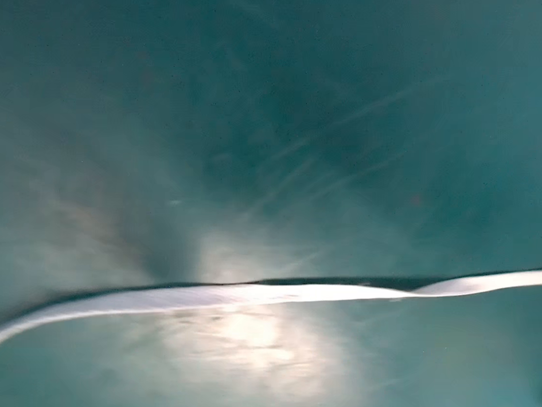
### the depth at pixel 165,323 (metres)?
The depth of pixel 165,323 is 0.136 m.

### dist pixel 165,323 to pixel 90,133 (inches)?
The segment joining pixel 165,323 and pixel 90,133 has a length of 2.7 in.

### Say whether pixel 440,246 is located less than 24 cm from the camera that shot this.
yes

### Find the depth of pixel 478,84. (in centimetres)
The distance from the camera to pixel 478,84 is 13.2 cm.

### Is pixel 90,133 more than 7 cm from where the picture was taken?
yes

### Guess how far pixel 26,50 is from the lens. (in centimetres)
Pixel 26,50 lies at roughly 11.4 cm from the camera.

